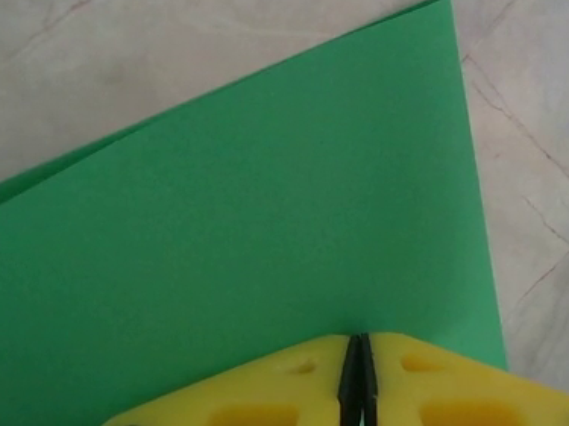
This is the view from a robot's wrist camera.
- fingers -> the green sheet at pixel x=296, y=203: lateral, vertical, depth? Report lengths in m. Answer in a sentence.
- The end effector reaches the green sheet at pixel x=296, y=203 with its fingertips after moving 0.008 m left, 0.031 m up and 0.003 m back.
